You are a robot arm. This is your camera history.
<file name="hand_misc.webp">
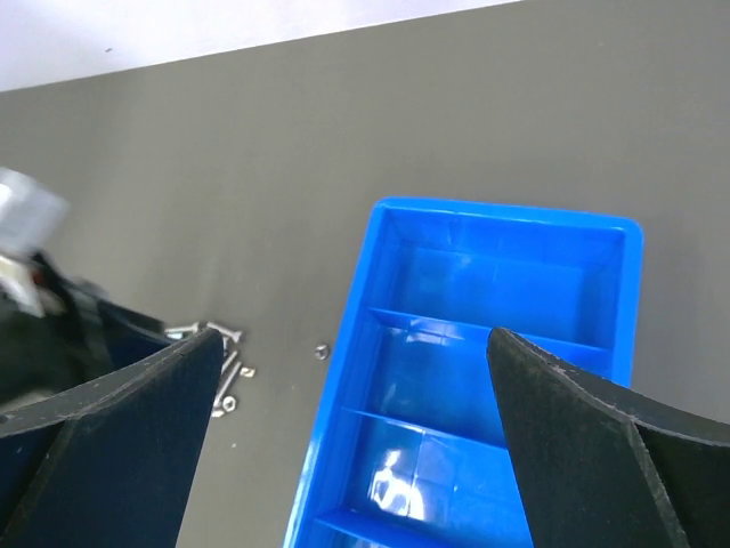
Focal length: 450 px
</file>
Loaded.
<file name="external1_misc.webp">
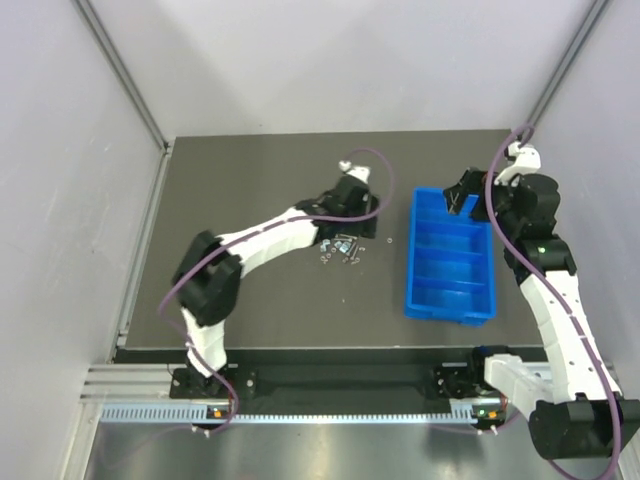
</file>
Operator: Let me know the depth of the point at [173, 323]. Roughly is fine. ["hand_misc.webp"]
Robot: 0.49m.
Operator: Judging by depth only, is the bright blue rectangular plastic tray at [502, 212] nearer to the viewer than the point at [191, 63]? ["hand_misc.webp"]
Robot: Yes.
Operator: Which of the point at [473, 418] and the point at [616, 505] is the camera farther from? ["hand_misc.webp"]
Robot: The point at [473, 418].
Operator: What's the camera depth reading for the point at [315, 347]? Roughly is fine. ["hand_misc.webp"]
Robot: 0.44m.
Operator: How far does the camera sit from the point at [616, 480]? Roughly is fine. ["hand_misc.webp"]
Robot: 0.07m.
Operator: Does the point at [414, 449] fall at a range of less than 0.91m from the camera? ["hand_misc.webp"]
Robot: Yes.
